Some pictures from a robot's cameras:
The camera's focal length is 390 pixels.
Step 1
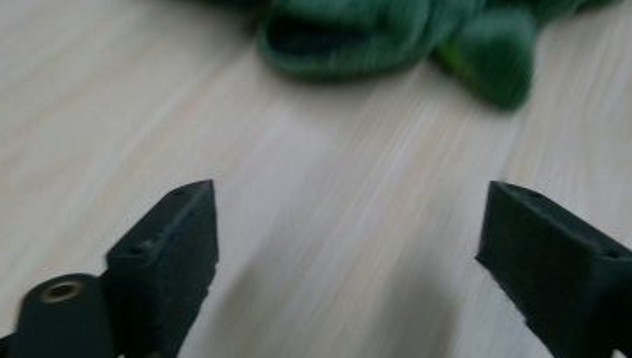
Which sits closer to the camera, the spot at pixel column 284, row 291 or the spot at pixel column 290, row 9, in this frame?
The spot at pixel column 284, row 291.

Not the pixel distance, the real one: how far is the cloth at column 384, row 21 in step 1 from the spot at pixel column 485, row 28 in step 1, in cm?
Approximately 4.0cm.

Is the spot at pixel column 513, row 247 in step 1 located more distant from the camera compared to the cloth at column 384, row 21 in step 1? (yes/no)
No.

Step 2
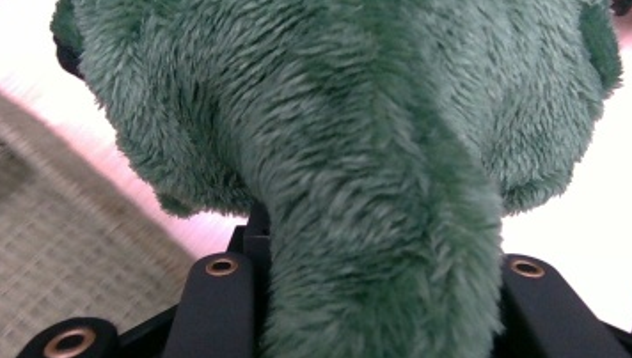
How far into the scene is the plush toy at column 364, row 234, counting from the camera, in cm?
Approximately 6.2cm.

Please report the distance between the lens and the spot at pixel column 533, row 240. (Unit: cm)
Approximately 29.5cm.

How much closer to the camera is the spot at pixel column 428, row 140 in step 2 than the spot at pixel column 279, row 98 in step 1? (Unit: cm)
8.9cm.

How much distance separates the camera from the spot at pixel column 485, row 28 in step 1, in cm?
Approximately 14.9cm.

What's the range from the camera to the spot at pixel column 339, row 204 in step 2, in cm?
Approximately 6.3cm.

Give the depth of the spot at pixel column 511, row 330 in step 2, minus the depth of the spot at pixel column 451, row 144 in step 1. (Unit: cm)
-7.6cm.

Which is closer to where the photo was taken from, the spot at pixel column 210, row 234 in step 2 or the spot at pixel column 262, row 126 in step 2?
The spot at pixel column 262, row 126 in step 2.

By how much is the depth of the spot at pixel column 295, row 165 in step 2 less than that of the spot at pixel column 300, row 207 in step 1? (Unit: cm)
6.2cm.

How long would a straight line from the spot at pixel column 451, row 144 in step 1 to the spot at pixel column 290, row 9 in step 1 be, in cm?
Approximately 8.0cm.

